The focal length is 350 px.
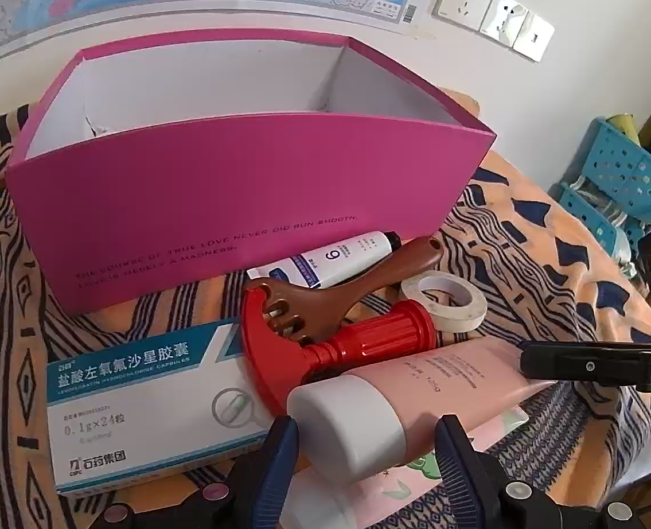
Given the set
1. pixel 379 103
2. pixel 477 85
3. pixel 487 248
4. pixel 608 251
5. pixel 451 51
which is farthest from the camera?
pixel 608 251

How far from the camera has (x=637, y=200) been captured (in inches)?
23.15

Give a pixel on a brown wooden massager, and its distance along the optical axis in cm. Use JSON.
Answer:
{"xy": [343, 291], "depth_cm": 20.7}

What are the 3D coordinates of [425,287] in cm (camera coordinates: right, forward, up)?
(6.9, 23.7, -1.5)

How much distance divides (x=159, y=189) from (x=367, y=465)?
14.5cm

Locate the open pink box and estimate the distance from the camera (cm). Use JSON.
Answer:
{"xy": [240, 188], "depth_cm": 17.3}

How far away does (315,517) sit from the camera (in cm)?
10.3

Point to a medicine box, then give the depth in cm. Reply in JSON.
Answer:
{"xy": [148, 400], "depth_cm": 13.3}

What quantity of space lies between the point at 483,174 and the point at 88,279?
441mm

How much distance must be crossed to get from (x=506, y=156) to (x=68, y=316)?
75.5 centimetres

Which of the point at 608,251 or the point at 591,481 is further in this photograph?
the point at 608,251

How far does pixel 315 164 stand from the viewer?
0.18 meters

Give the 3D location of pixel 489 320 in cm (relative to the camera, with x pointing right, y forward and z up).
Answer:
(11.9, 23.4, -3.8)

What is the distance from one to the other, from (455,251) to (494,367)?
0.14 metres

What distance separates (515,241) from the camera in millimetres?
324

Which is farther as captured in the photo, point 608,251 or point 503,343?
point 608,251

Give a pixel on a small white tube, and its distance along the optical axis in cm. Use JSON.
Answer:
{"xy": [338, 263], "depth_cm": 22.0}

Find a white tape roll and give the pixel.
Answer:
[444, 300]

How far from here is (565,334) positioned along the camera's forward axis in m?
0.23

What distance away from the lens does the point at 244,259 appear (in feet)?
0.70

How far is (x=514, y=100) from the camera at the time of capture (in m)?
0.55

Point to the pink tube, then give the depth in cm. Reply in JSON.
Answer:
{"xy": [424, 395], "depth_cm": 12.0}

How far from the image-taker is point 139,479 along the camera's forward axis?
11.3 cm
